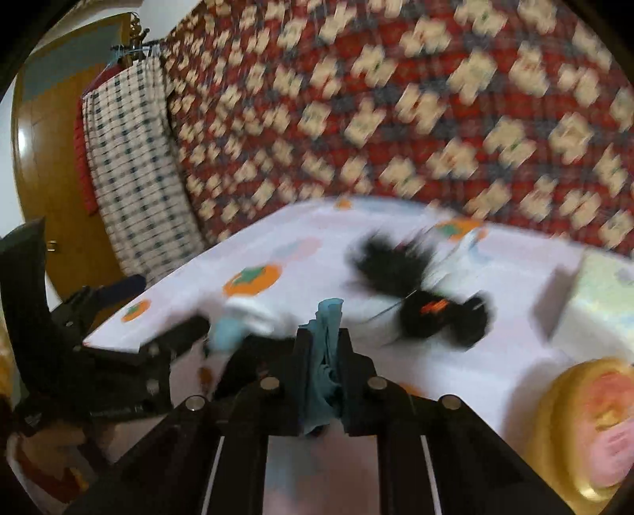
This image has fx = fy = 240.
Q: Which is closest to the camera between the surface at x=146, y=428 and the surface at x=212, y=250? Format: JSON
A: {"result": "surface at x=146, y=428"}
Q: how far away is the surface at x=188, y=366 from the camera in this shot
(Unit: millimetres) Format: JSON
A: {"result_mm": 211}
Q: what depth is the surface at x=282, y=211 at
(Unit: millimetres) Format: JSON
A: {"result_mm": 594}
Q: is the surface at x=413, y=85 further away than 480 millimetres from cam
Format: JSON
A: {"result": false}
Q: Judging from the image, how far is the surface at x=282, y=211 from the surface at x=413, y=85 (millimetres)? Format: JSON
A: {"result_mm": 423}
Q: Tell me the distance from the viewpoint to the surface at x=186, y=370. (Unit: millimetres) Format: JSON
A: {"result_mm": 208}
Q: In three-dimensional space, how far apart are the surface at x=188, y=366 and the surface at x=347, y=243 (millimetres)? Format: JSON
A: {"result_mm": 281}
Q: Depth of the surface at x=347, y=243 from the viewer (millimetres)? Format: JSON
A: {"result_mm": 375}
